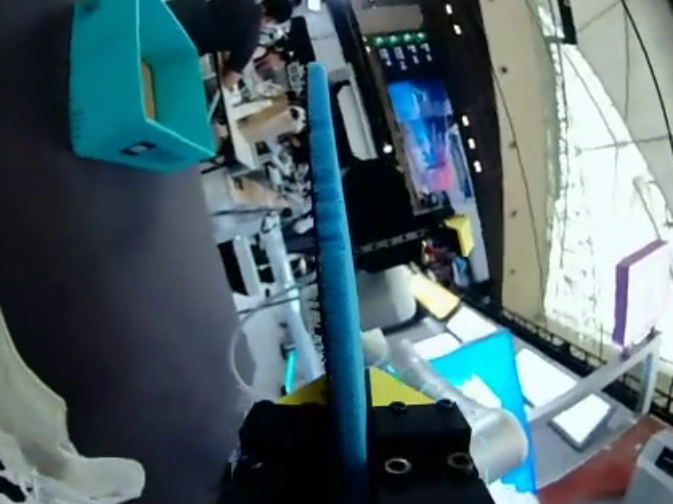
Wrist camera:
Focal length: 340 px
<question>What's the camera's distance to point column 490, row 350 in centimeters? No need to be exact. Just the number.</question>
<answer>143</answer>
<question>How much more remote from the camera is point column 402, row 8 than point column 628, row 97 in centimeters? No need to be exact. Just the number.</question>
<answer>261</answer>
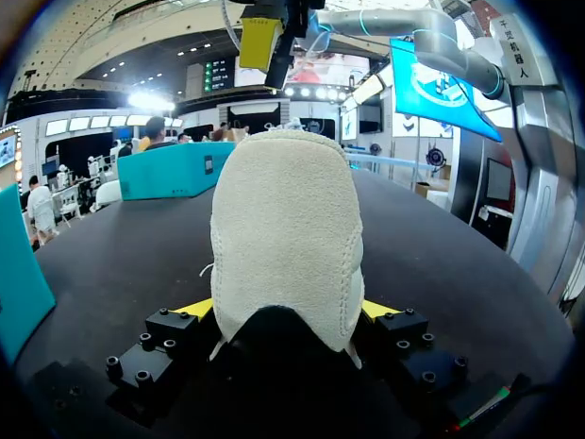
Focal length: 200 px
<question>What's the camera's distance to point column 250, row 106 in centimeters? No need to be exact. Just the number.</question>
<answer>544</answer>
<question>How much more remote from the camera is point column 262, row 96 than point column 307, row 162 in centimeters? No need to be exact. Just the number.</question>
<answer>538</answer>
